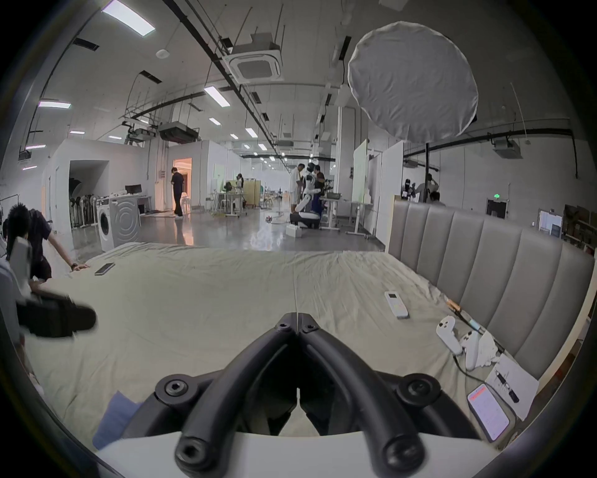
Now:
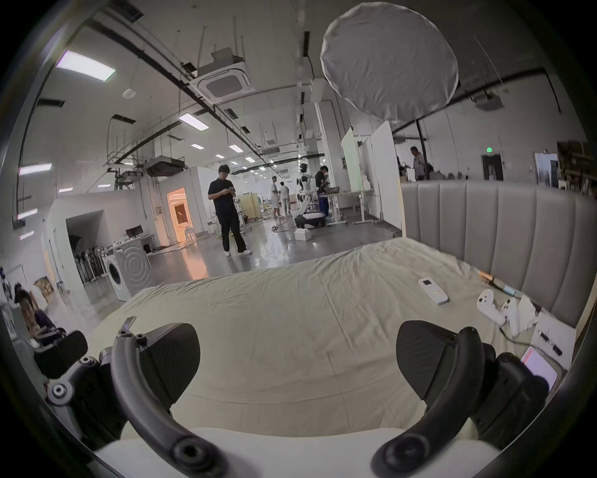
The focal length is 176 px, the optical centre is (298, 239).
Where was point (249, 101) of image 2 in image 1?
[276, 90]
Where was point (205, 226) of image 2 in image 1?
[203, 200]
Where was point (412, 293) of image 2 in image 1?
[375, 302]
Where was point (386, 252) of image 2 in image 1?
[363, 261]
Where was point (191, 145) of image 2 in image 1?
[209, 119]
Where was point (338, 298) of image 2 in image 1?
[303, 289]
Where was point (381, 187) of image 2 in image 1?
[380, 204]
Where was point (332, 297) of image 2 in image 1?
[298, 286]
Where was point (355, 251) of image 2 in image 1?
[334, 254]
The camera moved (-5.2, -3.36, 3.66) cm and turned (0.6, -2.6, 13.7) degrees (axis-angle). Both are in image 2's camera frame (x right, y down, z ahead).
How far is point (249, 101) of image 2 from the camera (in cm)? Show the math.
In image 1: (276, 90)
Lens distortion: too large to triangulate
Depth by eye: about 512.7 cm
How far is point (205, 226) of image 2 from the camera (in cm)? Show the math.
In image 1: (203, 200)
Lens distortion: too large to triangulate
Depth by eye: about 650.4 cm
